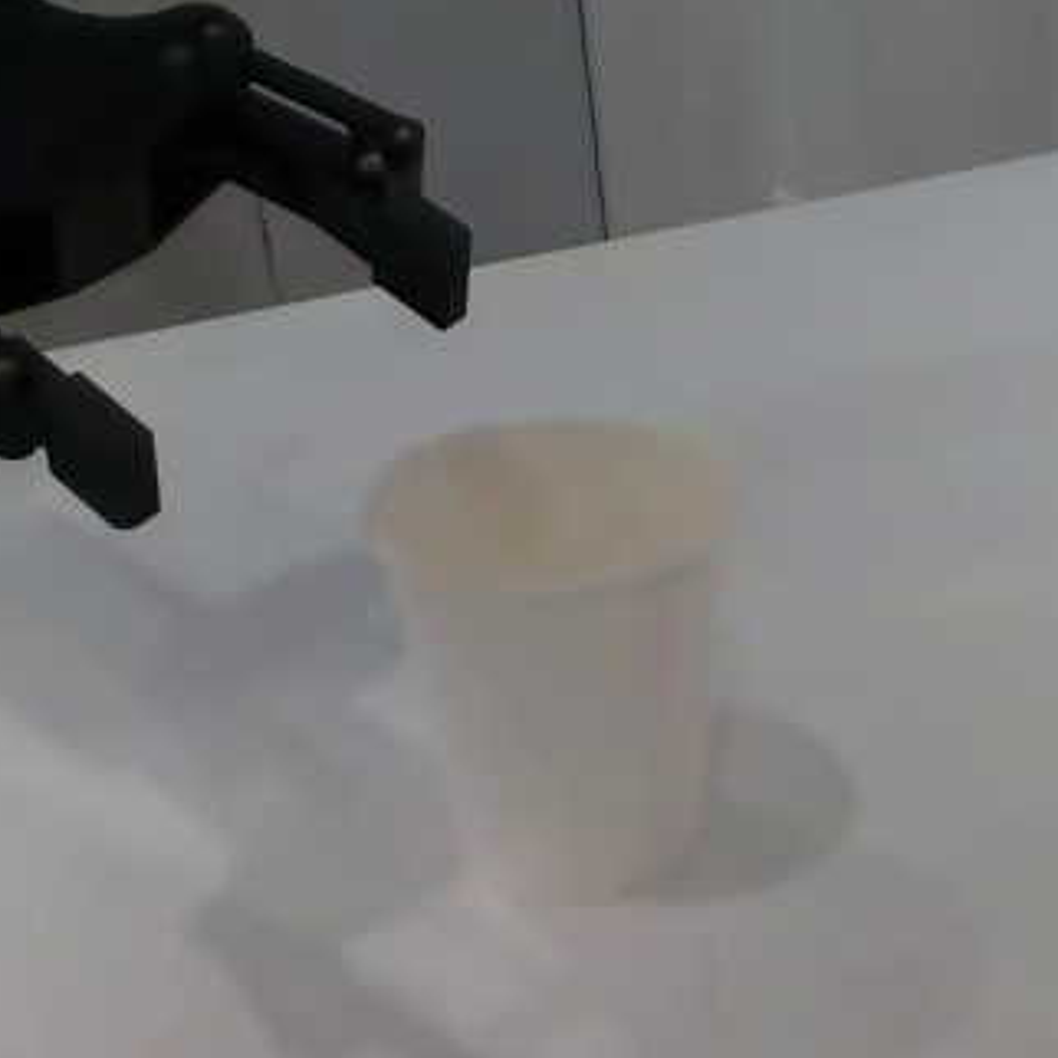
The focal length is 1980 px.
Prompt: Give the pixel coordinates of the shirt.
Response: not visible

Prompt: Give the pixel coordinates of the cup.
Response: [560, 635]

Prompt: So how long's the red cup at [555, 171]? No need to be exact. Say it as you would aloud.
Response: red cup not found

